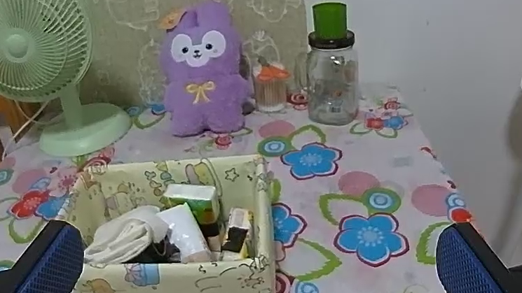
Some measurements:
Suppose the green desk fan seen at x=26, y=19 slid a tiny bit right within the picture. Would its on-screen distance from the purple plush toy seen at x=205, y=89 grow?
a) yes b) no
b
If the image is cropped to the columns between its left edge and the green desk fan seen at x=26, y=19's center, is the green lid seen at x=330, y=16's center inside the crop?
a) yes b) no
b
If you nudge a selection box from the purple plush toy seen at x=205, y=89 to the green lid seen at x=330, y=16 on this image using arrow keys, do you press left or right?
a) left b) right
b
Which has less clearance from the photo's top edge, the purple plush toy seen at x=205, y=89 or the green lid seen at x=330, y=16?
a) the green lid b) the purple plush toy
a
